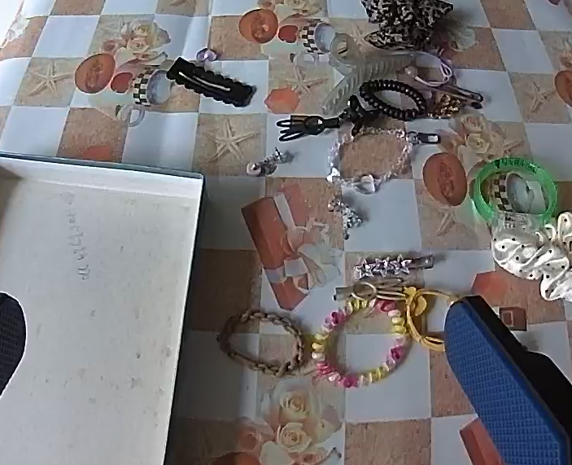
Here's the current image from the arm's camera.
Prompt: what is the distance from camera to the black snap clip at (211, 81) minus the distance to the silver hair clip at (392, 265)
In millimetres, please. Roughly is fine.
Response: The black snap clip at (211, 81) is farther from the camera than the silver hair clip at (392, 265) by 64 mm.

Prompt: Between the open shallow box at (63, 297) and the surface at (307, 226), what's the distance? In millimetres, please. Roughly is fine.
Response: The Euclidean distance from the open shallow box at (63, 297) to the surface at (307, 226) measures 201 mm.

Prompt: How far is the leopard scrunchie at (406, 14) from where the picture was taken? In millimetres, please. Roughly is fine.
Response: The estimated depth of the leopard scrunchie at (406, 14) from the camera is 463 mm.

